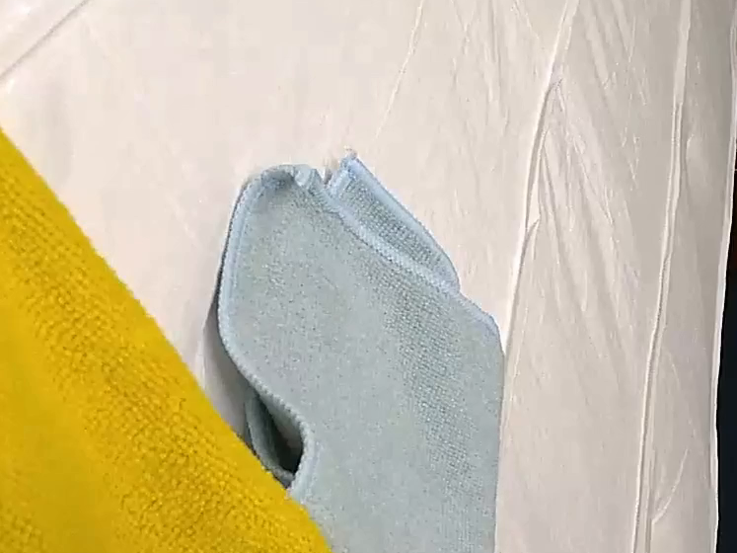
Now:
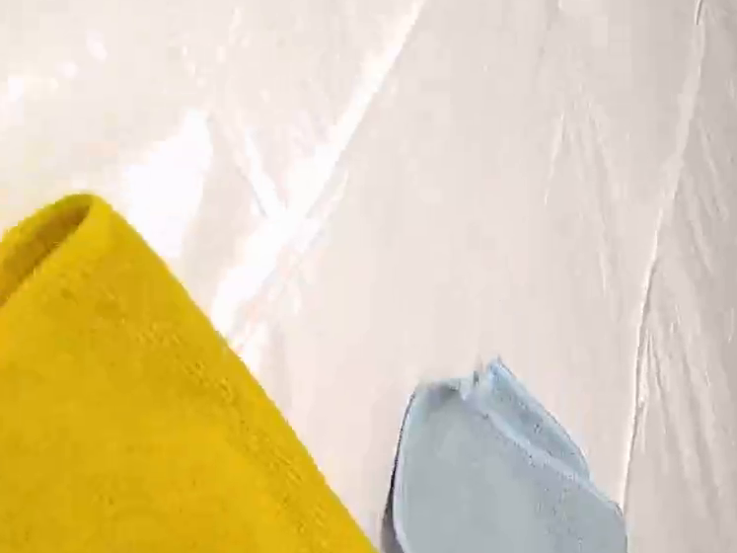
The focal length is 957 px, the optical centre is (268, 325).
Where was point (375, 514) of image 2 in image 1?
[195, 310]
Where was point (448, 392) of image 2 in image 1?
[284, 181]
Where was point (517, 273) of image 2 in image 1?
[385, 75]
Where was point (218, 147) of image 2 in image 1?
out of view
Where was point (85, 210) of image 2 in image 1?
out of view
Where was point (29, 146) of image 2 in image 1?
out of view
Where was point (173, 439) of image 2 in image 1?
out of view
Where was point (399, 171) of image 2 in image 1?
out of view
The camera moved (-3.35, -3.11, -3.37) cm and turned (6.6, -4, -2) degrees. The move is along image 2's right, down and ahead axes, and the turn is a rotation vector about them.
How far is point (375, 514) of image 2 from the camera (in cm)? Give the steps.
Same point in image 1: (195, 310)
Lens distortion: small
Corrected for the turn = (195, 310) rotated by (-6.6, 4, 2) degrees = (260, 419)
Disparity in x = 260 - 375 = -115 px
Pixels from centre = 260 - 268 = -8 px
Depth = (focal length × move right - pixels from centre × move ahead) / disparity = (957 × (-3.35) - (-8) × (-3.37)) / (-115) = (-3205.95 - 26.96) / (-115) = -3232.91 / (-115) = 28.1 cm
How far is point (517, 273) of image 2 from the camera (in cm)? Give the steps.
Same point in image 1: (385, 75)
Lens distortion: small
Corrected for the turn = (385, 75) rotated by (-6.6, 4, 2) degrees = (457, 193)
Disparity in y = 193 - 273 = -80 px
Pixels from centre = 193 - 325 = -132 px
Depth = (focal length × move down - pixels from centre × move ahead) / disparity = (957 × (-3.11) - (-132) × (-3.37)) / (-80) = (-2976.27 - 444.84) / (-80) = -3421.11 / (-80) = 42.8 cm
